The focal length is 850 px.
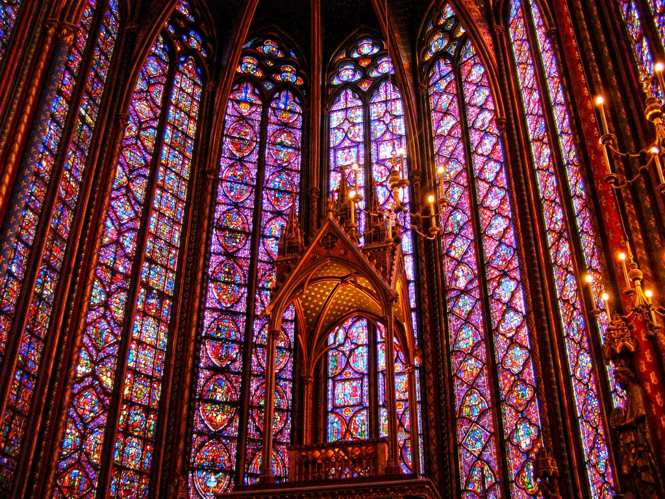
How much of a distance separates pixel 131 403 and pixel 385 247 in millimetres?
4453

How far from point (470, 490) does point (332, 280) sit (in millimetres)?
3645

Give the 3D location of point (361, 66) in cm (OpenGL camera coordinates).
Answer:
(59, 374, -1738)

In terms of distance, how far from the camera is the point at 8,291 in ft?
36.2

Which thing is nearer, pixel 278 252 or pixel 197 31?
pixel 278 252

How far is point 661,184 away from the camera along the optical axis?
7129mm

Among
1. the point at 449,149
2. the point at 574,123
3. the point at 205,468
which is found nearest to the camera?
the point at 574,123

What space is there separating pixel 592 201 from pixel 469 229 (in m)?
4.70

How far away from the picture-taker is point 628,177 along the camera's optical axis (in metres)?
9.05

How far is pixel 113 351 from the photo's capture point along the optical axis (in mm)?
12633

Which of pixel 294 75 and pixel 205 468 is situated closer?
pixel 205 468

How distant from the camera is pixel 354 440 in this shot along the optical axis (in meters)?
10.1

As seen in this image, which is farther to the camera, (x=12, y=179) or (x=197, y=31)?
(x=197, y=31)

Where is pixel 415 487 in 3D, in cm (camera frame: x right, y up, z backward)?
(91, -261, -930)

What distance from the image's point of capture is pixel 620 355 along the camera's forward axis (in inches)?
321

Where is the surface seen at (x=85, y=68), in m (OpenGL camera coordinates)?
(-3.95, 2.89, -13.56)

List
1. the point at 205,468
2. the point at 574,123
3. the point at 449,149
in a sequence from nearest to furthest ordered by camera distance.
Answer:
1. the point at 574,123
2. the point at 205,468
3. the point at 449,149

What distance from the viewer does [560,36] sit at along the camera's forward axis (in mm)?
10719

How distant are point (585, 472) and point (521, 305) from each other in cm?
286

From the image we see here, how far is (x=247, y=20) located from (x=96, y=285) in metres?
6.42

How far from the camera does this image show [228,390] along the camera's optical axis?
1343cm

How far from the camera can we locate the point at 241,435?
1302 centimetres

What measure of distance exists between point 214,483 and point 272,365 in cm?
273
